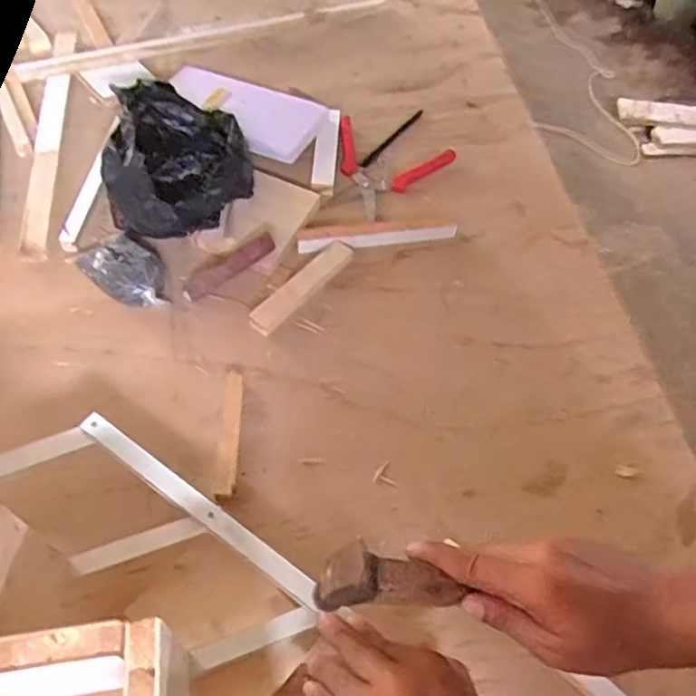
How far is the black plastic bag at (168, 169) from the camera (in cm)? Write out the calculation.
Endpoints: (164, 81), (164, 239)
Physical size: about 18.1 cm
Size in pixels = 239 - 81 = 158 px
Focal length: about 660 px
Distance = focal length * physical size / size in pixels = 660 * 18.1 / 158 = 75.6 cm
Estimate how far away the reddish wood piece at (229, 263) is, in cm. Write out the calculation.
Endpoints: (183, 293), (274, 242)
Physical size: about 11.1 cm
Size in pixels = sqrt((274 - 183)^2 + (293 - 242)^2) = 104 px
Distance = focal length * physical size / size in pixels = 660 * 11.1 / 104 = 70.4 cm
